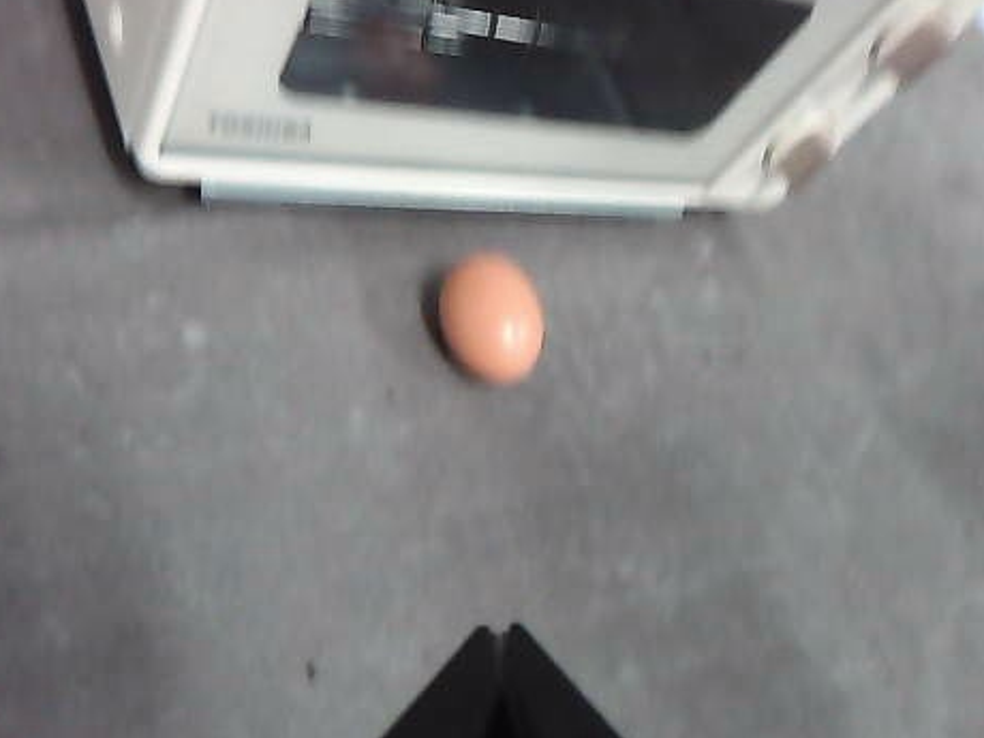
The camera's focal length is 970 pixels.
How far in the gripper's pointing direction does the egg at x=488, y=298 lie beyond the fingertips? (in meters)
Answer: ~0.297 meters
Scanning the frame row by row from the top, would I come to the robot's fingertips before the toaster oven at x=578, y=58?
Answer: no
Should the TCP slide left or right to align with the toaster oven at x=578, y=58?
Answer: right
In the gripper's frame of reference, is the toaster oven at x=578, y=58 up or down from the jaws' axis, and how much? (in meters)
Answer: 0.070 meters up
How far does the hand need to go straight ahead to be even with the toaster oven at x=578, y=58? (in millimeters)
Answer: ~319 millimeters
